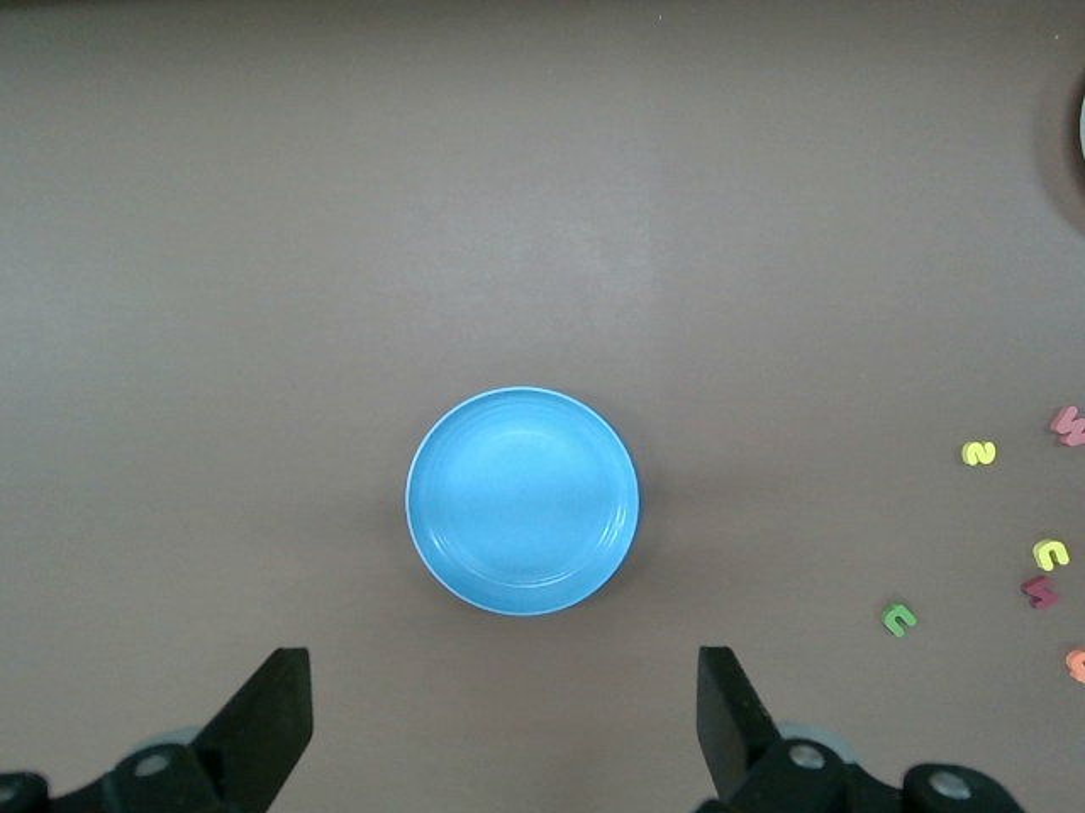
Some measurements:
(1) Grasp planning: width of the blue plate? Report lengths in millimetres. Leave out the unit.
Solution: 197
(2) Give the depth of the blue plate relative to the camera. Report lengths in millimetres. Leave out the unit.
Solution: 574
